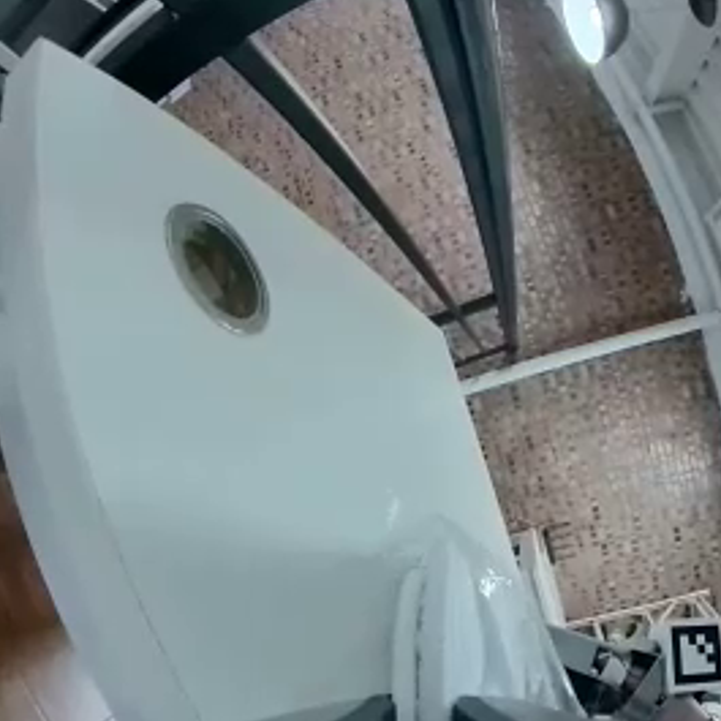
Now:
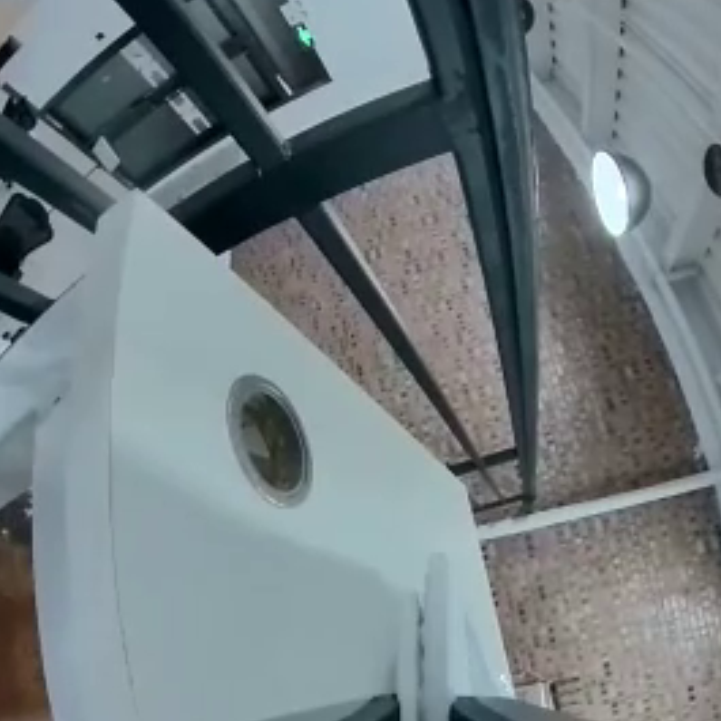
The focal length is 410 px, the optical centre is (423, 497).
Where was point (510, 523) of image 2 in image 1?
[494, 375]
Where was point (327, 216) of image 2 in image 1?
[259, 53]
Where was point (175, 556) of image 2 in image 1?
[132, 384]
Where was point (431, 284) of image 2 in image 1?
[388, 127]
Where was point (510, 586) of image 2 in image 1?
[497, 438]
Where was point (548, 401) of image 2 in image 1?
[526, 244]
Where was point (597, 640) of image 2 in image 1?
[585, 486]
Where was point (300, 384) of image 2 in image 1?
[246, 216]
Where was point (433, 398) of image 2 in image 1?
[405, 248]
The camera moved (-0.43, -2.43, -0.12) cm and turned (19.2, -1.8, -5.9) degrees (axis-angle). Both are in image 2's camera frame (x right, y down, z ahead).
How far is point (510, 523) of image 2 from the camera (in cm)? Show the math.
Same point in image 1: (494, 375)
Lens distortion: small
Corrected for the turn = (494, 375) rotated by (-19.2, 1.8, 5.9) degrees = (509, 524)
Disparity in x = 509 - 510 = -1 px, too small to triangulate
Estimated depth ~ 302.6 cm
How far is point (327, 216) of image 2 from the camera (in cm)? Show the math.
Same point in image 1: (259, 53)
Lens distortion: too large to triangulate
Estimated depth ~ 37.1 cm
